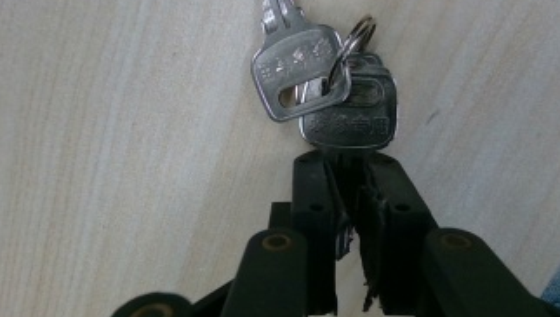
The vector from the surface at x=533, y=309 to the surface at x=355, y=284 has a length of 3 in.
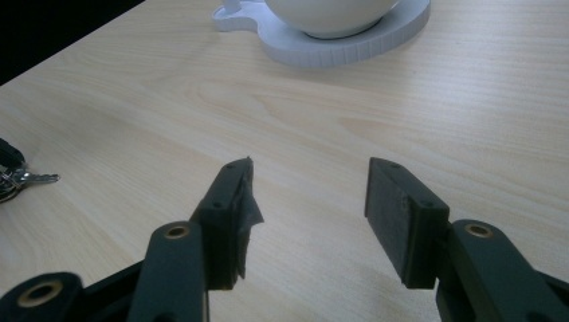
The vector from the surface at x=436, y=27 to the keys at x=22, y=181 has a length of 15 in.
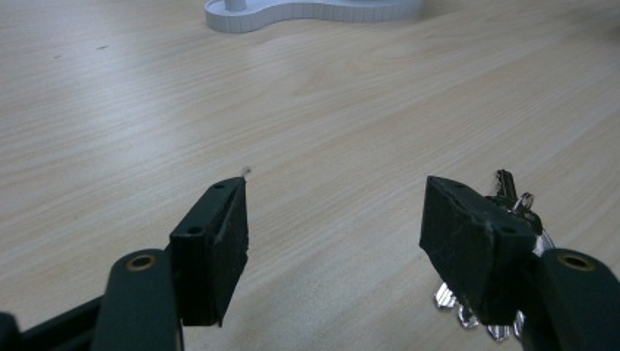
The vector from the surface at x=307, y=265 to the surface at x=119, y=66 has a length of 9 in.
